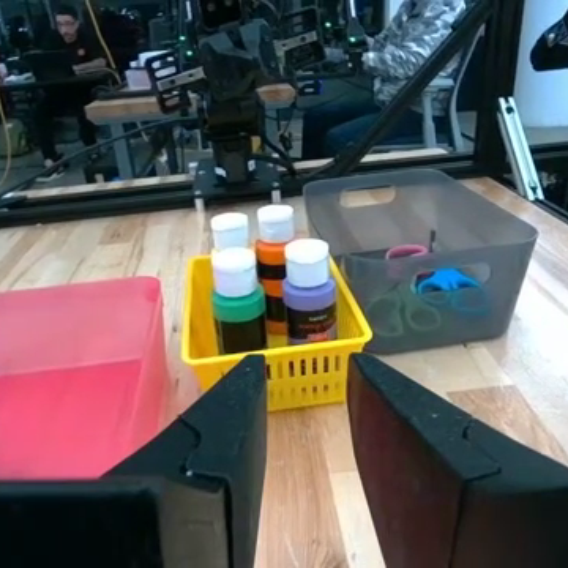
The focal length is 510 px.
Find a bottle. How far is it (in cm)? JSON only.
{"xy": [311, 289], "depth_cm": 31.5}
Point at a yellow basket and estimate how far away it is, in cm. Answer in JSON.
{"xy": [306, 368], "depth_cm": 31.2}
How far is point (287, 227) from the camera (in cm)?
37.5
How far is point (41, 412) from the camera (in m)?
0.357
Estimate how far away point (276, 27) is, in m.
0.523
